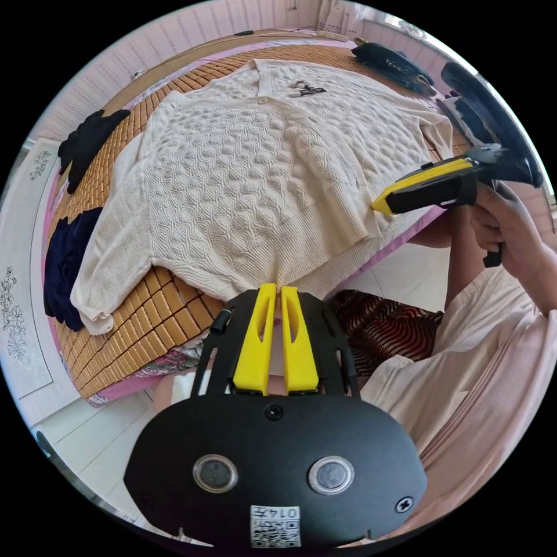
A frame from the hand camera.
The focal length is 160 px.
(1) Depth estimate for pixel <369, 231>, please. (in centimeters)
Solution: ~17.2 cm
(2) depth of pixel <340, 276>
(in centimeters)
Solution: ~18.7 cm
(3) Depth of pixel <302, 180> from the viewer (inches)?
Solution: ~6.6 in
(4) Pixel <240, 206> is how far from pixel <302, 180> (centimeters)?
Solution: ~7.9 cm
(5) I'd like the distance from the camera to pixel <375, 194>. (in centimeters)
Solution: ~16.8 cm
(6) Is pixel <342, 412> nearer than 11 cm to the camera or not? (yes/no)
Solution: Yes
